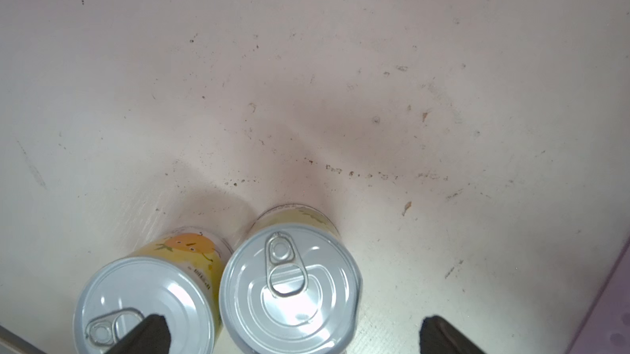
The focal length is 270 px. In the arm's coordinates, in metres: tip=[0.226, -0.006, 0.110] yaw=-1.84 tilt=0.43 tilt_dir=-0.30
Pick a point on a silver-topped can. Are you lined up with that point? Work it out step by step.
Silver-topped can: at (290, 282)
Where the gripper would land: (292, 281)
Gap right in the picture ≈ -0.001 m
Gap up in the picture ≈ -0.001 m
Picture right, in the arm's axes = (cos(yaw), sin(yaw)) = (cos(-1.84), sin(-1.84)) = (-0.266, -0.964)
Picture up, in the arm's axes = (-sin(yaw), cos(yaw)) = (0.964, -0.266)
Move = gap right × picture right + gap up × picture up = -0.001 × (-0.266, -0.964) + (-0.001) × (0.964, -0.266) = (-0.001, 0.001) m
Target = tip + move = (0.226, -0.006) + (-0.001, 0.001) = (0.225, -0.005) m
Length of the move = √((-0.001)² + 0.001²) = 0.001 m
Lined up (within 0.02 m)? 0.001 < 0.02, so yes
